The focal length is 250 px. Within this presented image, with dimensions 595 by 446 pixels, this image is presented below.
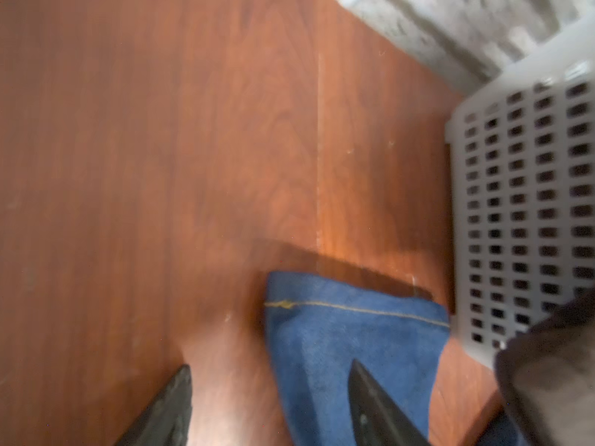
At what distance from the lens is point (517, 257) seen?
0.175m

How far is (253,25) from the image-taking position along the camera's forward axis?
0.402 ft

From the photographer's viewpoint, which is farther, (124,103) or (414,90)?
(414,90)

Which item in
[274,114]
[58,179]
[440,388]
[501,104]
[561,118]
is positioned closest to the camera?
[58,179]

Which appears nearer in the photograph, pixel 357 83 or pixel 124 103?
pixel 124 103

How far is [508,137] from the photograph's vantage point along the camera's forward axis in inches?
7.13

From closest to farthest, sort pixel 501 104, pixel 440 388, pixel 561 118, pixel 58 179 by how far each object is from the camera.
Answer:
pixel 58 179 → pixel 561 118 → pixel 501 104 → pixel 440 388

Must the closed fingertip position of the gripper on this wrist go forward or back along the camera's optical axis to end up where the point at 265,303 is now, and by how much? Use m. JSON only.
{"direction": "forward", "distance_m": 0.025}

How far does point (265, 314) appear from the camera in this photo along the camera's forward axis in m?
0.117

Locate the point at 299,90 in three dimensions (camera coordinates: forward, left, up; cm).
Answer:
(13.7, 0.0, 6.6)

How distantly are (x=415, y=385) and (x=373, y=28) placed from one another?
0.229m

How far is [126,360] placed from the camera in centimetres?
8.3

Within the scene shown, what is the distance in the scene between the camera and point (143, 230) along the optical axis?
0.290ft

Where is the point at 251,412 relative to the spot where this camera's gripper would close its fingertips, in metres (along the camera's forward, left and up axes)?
(0.019, 0.011, -0.028)

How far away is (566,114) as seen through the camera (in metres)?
0.155

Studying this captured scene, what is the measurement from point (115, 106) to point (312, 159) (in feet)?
0.303

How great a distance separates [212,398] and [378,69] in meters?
0.206

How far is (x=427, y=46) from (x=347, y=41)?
0.076 meters

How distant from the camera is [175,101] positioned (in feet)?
0.322

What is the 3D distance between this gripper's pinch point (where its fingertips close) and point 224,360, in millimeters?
25

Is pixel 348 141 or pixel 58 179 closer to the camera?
pixel 58 179

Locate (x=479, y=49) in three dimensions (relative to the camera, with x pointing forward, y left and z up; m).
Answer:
(0.209, -0.137, 0.123)

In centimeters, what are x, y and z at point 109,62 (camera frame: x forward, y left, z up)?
(8.5, 6.8, 5.4)

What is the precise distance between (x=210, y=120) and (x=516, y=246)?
20.3 cm

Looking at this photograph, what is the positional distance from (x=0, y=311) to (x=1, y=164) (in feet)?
0.135

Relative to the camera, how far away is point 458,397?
0.229m

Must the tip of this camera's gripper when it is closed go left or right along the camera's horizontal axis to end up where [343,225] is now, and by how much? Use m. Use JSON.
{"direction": "right", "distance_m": 0.037}
